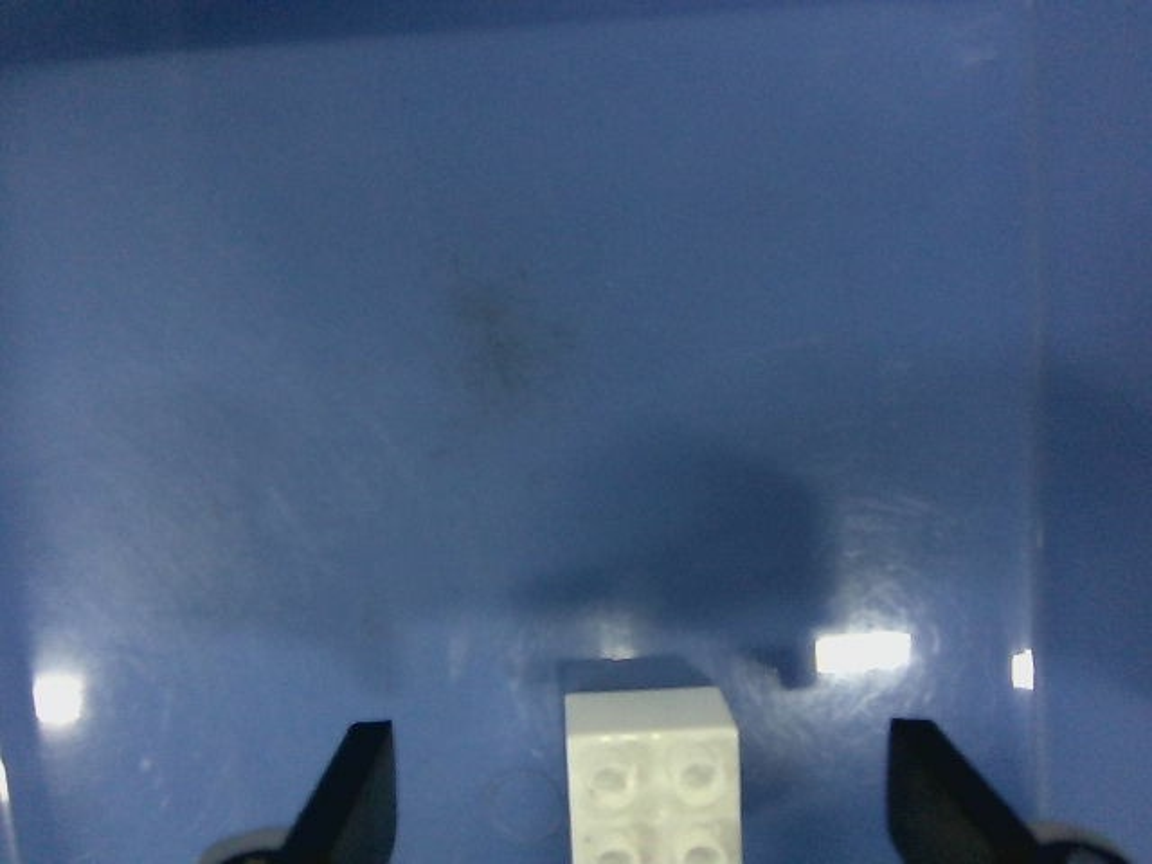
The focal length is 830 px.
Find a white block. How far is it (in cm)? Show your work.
Position in the image: (654, 755)
Opposite edges: (569, 779), (738, 775)
Size in the image = √((738 − 569)² + (779 − 775)²) = 169 px
Physical size ≈ 3.3 cm
Distance = focal length × physical size ÷ size in the image = 830 × 3.3 ÷ 169 = 16.2 cm
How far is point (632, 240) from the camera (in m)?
0.170
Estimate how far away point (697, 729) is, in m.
0.161
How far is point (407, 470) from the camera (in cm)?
17.5
